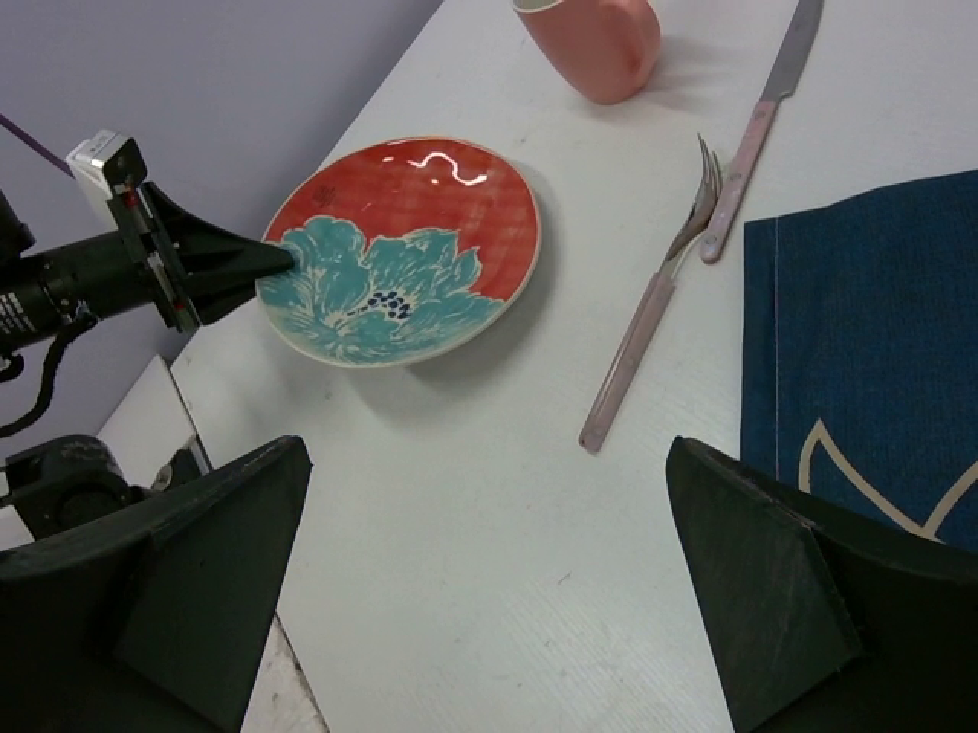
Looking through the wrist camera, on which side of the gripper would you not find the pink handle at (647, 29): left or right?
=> left
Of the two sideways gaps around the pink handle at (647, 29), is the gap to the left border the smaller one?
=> no
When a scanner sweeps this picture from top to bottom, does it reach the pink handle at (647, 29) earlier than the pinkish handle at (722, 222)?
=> yes
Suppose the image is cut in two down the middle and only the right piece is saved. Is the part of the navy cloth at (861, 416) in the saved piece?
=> yes
